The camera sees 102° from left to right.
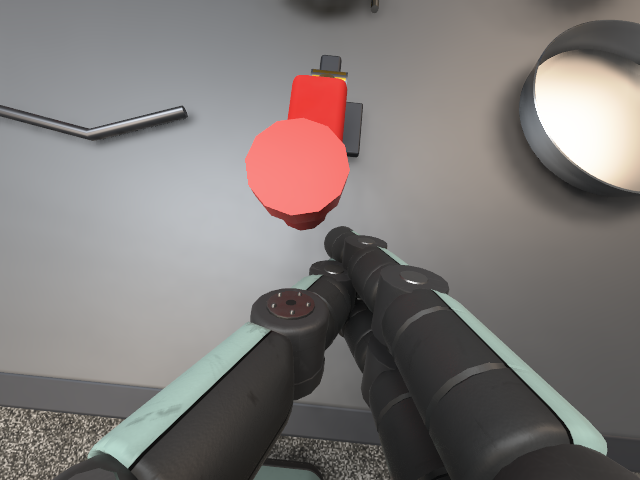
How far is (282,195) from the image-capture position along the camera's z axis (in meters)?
0.073

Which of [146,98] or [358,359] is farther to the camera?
[146,98]

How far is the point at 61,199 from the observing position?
350 mm

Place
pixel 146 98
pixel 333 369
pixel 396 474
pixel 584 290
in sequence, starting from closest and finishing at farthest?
pixel 396 474 < pixel 333 369 < pixel 584 290 < pixel 146 98

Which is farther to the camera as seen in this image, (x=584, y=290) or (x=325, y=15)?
(x=325, y=15)

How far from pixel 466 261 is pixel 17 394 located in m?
0.573

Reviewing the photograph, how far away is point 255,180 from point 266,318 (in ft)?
0.139

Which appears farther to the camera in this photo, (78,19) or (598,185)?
(78,19)

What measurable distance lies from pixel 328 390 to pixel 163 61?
51.7cm

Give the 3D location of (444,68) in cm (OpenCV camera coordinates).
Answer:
(19.0, -26.1, 39.6)

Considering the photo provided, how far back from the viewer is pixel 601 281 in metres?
0.343

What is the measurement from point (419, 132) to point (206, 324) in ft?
1.281

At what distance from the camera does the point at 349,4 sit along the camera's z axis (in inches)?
16.31

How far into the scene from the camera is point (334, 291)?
109 mm

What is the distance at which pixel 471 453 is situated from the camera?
43 millimetres

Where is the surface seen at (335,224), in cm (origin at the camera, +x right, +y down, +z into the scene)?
(2.1, -2.1, 35.0)

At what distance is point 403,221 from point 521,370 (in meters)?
0.313

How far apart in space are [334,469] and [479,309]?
1026mm

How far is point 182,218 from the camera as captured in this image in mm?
348

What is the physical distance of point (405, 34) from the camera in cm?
40.6

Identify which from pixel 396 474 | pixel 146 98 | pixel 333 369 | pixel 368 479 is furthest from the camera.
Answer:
pixel 368 479

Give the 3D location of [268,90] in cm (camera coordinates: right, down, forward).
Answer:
(-7.6, -22.1, 38.4)

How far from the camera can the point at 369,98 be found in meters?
0.385
